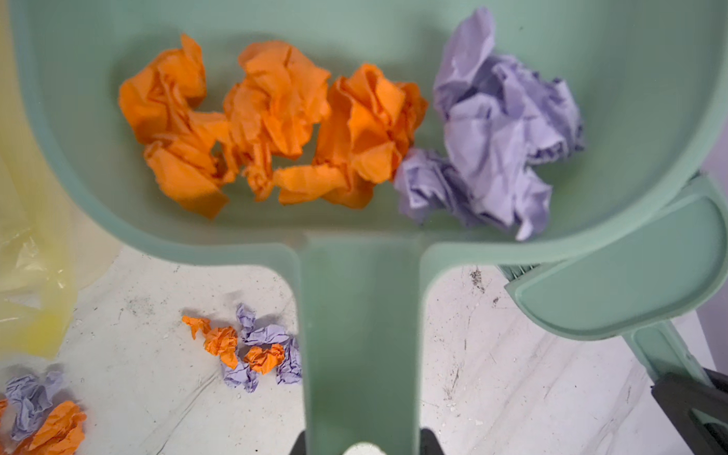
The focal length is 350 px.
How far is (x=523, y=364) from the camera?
410 millimetres

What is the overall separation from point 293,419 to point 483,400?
21.2 centimetres

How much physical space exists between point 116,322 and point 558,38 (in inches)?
14.44

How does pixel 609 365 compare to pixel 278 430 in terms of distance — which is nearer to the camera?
pixel 278 430

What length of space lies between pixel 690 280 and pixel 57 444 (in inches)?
17.07

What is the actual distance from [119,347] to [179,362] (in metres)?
0.051

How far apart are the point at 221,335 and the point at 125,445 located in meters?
0.112

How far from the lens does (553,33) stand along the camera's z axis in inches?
3.68

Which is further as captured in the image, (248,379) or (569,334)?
(248,379)

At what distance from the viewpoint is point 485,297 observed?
16.37 inches

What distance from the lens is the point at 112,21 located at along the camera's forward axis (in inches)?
3.57

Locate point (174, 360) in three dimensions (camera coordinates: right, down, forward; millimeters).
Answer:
(-172, 114, 315)

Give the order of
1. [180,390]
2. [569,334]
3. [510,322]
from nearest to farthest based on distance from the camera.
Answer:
[569,334], [180,390], [510,322]

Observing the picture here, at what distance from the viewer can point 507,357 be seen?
406 millimetres

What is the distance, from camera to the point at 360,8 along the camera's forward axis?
10.0cm

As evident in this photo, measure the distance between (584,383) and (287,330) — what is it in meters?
0.375

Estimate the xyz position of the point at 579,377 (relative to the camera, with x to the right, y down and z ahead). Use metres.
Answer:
(0.271, 0.177, 0.427)

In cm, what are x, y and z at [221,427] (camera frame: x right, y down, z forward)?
(-13.0, 17.2, 31.2)

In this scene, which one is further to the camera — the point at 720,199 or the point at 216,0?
the point at 720,199

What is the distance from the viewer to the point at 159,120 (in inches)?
3.56

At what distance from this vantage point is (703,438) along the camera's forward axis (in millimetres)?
165

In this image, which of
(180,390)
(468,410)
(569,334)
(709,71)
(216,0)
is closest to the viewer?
(709,71)

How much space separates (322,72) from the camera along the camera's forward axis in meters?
0.090
